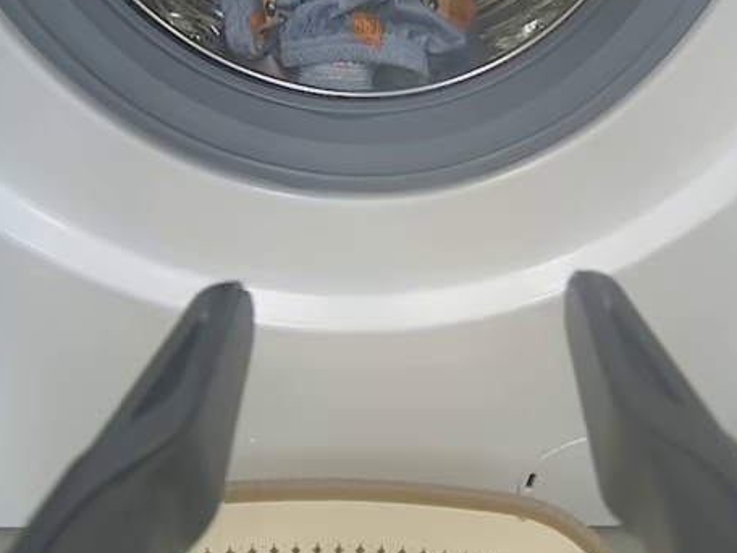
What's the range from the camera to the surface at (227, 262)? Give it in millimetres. 406 millimetres from the camera.
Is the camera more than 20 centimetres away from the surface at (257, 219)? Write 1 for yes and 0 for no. 1
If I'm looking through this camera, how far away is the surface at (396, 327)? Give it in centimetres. Its depth is about 41.7 centimetres.
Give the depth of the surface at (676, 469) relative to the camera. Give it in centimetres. It's 7.1 centimetres away.
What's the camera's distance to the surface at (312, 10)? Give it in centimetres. 42.8 centimetres.
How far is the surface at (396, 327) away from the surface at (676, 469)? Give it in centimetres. About 34.6 centimetres apart.
